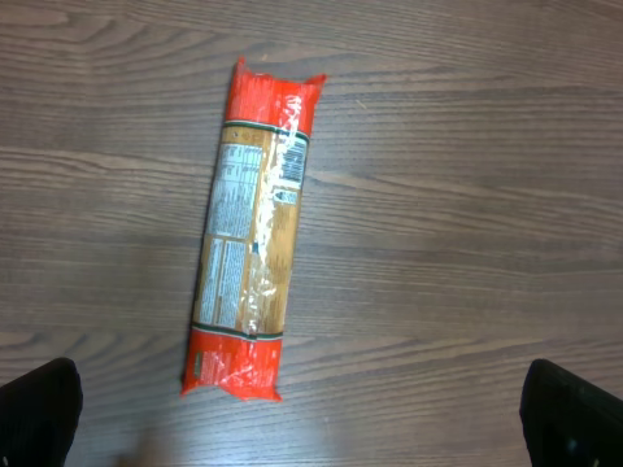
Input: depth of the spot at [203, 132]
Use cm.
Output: 38.8 cm
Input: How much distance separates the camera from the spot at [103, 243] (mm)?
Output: 370 mm
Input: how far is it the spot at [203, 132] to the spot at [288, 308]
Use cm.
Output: 18.4 cm
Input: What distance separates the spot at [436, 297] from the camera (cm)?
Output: 44.1 cm
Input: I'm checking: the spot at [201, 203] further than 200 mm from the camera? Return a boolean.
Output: True
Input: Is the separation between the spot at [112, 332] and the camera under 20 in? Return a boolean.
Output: True
